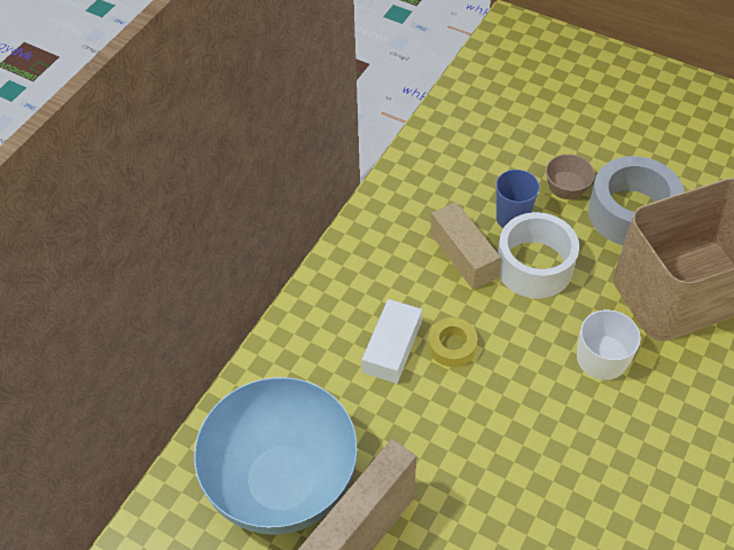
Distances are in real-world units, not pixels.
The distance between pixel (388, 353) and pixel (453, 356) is 7.5cm.
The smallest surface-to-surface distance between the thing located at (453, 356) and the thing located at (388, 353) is 1.6cm.
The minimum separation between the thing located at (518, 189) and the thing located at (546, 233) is 0.7cm.
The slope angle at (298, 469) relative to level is 0 degrees.
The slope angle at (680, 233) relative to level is 90 degrees.
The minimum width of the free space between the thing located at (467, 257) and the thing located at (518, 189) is 4.3cm.
